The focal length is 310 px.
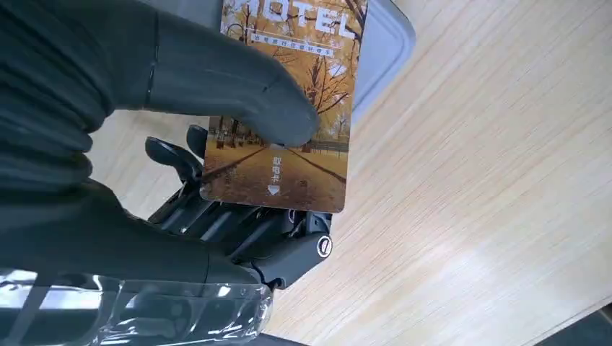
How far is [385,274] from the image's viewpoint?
0.899 ft

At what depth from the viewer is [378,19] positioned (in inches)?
4.92

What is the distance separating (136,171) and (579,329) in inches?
119.09

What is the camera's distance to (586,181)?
0.24 metres

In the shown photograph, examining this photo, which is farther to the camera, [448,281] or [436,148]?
[448,281]

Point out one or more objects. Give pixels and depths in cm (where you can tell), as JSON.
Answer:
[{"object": "grey sensor", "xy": [386, 51], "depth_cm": 13.3}, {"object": "card", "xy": [328, 104]}]

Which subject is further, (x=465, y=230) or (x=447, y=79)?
(x=465, y=230)

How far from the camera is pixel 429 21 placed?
156mm

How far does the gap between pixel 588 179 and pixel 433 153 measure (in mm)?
142

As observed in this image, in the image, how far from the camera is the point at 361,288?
0.918ft

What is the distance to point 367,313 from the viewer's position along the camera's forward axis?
305 millimetres

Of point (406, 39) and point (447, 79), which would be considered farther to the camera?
point (447, 79)

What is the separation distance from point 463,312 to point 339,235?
201mm

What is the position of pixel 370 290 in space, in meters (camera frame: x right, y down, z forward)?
(0.058, 0.105, 0.283)

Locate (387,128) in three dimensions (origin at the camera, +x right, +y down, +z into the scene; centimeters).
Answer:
(4.9, -2.8, 18.8)

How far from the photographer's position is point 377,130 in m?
0.19

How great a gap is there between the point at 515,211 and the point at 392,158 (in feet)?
0.43

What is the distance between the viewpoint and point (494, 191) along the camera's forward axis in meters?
0.23
